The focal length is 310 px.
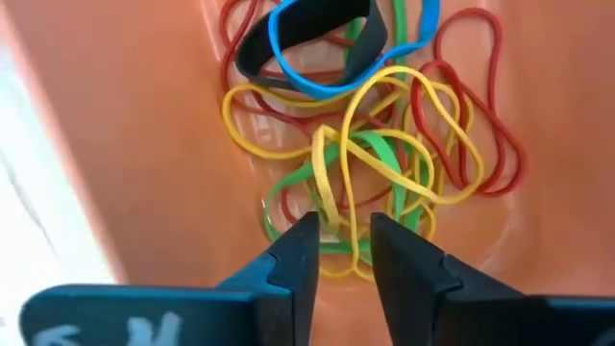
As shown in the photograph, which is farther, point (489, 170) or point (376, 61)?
point (489, 170)

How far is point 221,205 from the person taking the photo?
116 millimetres

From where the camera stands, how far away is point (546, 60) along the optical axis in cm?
11.6

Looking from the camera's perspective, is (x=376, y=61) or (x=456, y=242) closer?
(x=376, y=61)

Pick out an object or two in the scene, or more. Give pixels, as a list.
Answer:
- yellow rubber band (331, 173)

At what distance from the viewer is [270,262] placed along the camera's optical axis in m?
0.071

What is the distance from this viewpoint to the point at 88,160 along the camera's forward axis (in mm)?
67

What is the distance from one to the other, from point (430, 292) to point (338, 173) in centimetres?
7.2

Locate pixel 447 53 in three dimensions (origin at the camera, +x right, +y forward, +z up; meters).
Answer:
(0.056, 0.127, 0.051)

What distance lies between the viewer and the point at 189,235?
9.5 centimetres

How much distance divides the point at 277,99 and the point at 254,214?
0.051 m

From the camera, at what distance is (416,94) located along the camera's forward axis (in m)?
0.119

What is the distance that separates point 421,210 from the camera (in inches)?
5.26

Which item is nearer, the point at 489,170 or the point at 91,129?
the point at 91,129

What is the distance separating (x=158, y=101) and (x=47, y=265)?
128 mm

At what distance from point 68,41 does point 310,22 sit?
7.5cm

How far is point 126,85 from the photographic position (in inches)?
3.26

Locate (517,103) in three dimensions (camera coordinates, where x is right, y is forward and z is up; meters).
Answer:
(0.085, 0.127, 0.030)
